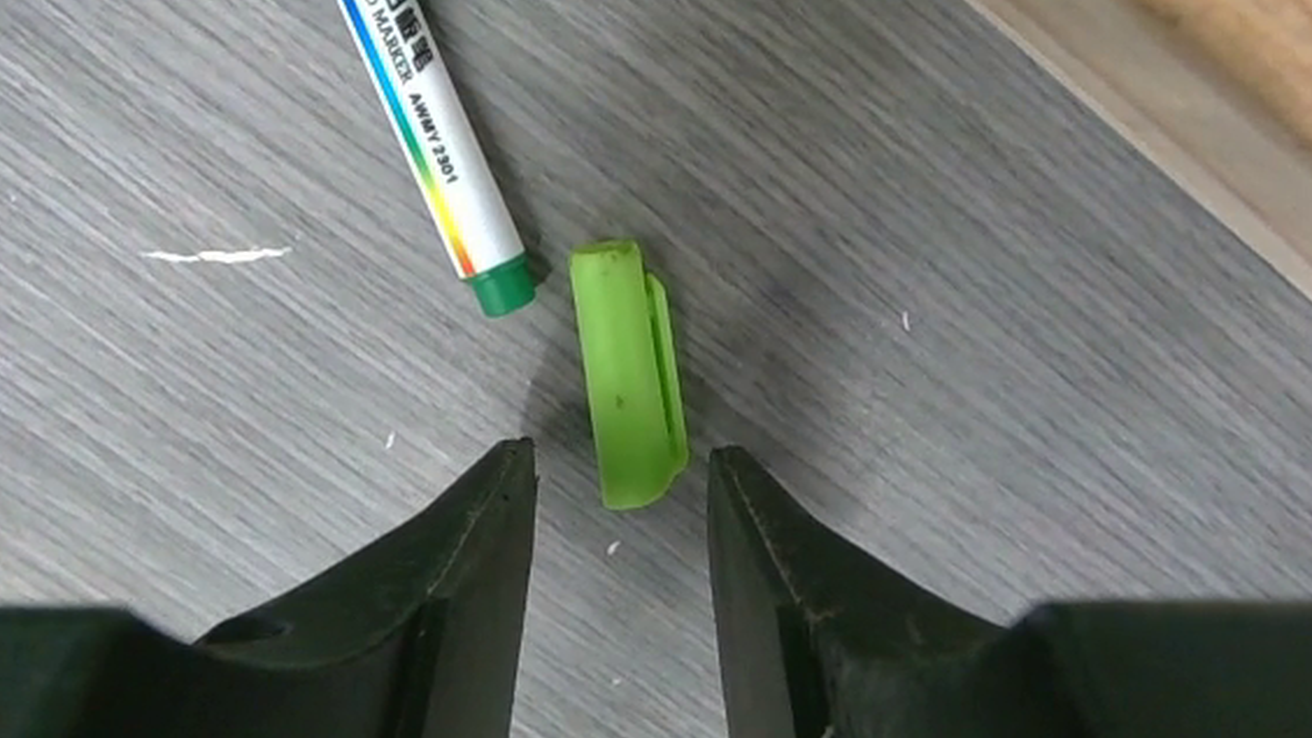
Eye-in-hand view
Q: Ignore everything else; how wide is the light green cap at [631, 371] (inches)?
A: 0.5in
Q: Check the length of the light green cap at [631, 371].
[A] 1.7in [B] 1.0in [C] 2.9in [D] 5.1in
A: A
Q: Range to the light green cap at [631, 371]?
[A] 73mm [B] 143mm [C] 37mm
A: B
